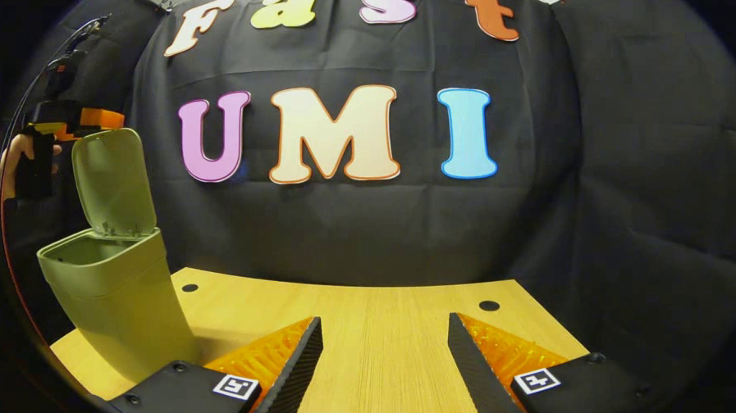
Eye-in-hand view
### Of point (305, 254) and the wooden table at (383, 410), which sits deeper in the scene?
Farther: point (305, 254)

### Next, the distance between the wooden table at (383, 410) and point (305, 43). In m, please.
Roughly 1.044 m in a straight line.

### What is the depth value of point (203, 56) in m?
About 0.695 m.

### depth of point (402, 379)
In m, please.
The depth is 0.363 m.

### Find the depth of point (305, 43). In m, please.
Looks like 0.703 m.

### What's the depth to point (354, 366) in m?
Estimated at 0.402 m.

